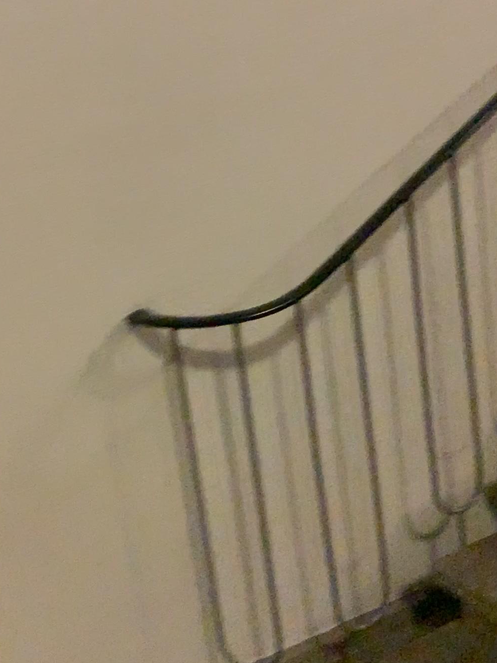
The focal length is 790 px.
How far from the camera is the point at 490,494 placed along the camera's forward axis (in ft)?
7.64

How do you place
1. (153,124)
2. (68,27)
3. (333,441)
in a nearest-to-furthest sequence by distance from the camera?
1. (68,27)
2. (153,124)
3. (333,441)

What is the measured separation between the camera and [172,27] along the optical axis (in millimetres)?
1679

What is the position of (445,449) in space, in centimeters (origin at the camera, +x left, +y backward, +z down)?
(-54, -223, 32)

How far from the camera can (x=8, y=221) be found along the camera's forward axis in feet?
5.27

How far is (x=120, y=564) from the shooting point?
1867 mm

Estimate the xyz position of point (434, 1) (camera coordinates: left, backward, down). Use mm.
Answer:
(-461, -1941, -819)

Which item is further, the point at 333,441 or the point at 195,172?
the point at 333,441

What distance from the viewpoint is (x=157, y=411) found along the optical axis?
6.01 feet

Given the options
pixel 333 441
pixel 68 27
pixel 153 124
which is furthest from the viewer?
pixel 333 441

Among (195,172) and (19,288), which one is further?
(195,172)

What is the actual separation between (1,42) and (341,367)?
43.1 inches

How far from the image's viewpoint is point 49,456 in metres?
1.74

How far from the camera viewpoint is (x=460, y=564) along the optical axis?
190 centimetres

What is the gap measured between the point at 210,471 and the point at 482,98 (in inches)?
46.8

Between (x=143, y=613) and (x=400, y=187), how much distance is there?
121cm

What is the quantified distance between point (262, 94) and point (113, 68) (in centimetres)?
35

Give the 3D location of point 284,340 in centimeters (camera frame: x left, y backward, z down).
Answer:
(-9, -194, 2)

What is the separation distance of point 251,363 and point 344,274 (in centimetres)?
33

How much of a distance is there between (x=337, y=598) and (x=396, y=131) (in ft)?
3.88

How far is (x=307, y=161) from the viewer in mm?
1878

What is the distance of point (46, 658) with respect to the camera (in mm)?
1830

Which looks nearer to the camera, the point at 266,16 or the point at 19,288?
the point at 19,288
